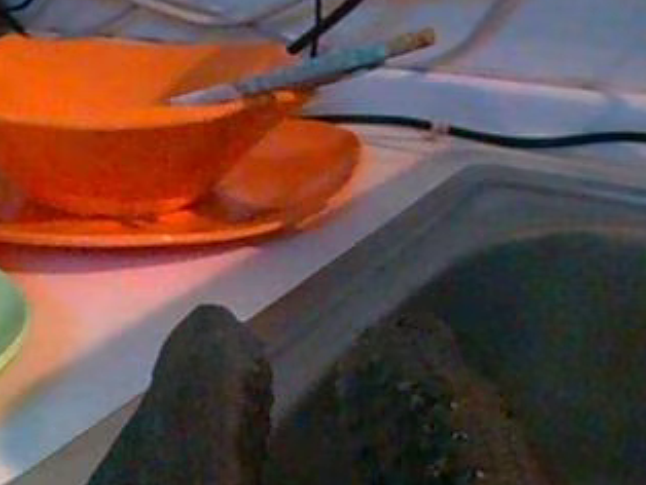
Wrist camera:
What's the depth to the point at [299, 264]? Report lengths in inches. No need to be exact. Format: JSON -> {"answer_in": 13}
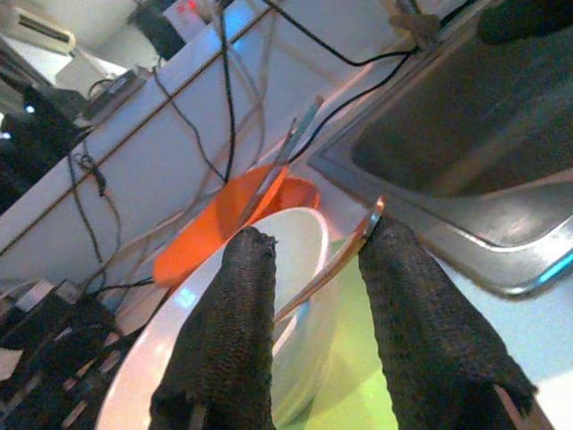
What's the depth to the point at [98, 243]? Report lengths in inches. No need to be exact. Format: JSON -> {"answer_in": 23}
